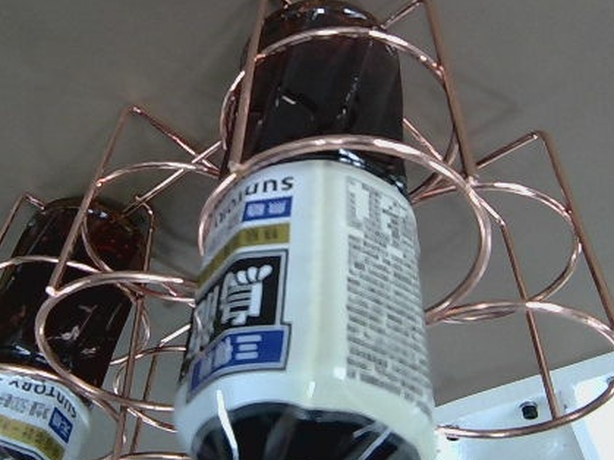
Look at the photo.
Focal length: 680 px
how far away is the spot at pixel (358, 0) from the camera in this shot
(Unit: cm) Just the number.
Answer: 26.8
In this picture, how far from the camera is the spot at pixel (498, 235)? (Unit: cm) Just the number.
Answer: 37.5
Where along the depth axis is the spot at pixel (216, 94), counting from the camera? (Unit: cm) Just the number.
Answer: 30.1
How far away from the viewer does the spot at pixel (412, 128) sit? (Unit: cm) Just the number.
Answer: 31.5
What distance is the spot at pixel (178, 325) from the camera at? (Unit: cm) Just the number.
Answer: 44.1
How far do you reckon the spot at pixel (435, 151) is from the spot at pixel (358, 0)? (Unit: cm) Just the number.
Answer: 9.1
